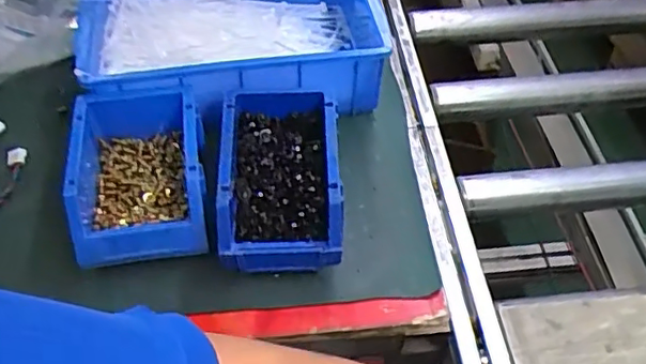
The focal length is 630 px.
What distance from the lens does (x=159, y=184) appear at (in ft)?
1.85

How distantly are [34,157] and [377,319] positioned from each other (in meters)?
0.37

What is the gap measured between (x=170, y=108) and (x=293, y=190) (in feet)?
0.48

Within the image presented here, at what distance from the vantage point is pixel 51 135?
0.65 m

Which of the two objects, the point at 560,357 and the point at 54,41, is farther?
the point at 54,41

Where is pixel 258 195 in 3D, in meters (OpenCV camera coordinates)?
(-0.054, 0.011, 0.532)

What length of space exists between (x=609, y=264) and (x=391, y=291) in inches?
19.42

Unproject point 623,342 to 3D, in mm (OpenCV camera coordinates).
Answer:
(247, 132, 521)

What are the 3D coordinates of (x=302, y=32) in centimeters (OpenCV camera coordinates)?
(-2.3, -16.2, 68.7)

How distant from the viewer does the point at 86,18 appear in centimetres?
67.1

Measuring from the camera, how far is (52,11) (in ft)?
2.36

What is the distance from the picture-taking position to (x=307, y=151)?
55.1 cm

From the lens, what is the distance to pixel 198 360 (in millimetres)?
324

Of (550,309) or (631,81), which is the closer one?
(550,309)

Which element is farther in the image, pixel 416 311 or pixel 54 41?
pixel 54 41

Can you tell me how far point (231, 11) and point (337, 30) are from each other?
13.1cm

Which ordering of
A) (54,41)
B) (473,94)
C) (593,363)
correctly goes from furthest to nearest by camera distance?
(473,94)
(54,41)
(593,363)

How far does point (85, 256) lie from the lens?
52.0cm

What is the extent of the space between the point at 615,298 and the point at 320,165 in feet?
0.93

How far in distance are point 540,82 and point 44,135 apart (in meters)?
0.56

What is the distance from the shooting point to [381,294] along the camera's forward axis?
0.53 meters

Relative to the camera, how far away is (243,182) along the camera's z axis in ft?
1.74

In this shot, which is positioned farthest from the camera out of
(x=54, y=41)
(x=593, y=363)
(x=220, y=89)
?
(x=54, y=41)
